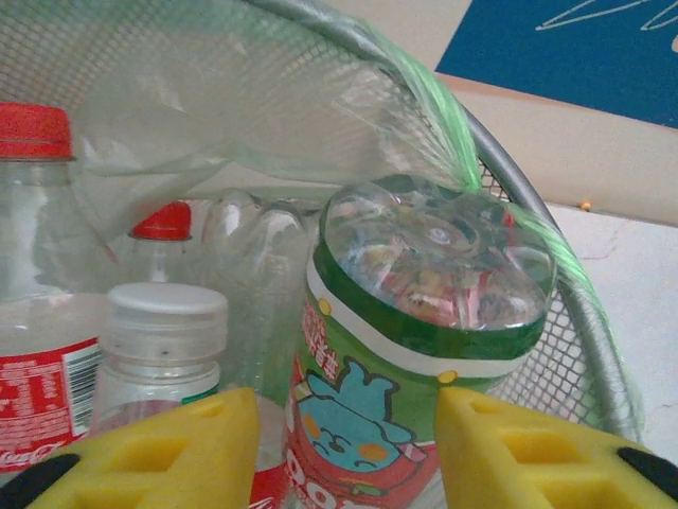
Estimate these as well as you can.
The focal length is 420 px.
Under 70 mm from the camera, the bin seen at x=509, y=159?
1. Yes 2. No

2

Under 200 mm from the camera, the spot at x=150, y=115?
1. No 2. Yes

2

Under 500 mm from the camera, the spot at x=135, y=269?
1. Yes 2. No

1

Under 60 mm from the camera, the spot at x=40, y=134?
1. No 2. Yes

1

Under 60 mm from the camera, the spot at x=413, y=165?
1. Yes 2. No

2

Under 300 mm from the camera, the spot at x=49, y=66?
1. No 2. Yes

2

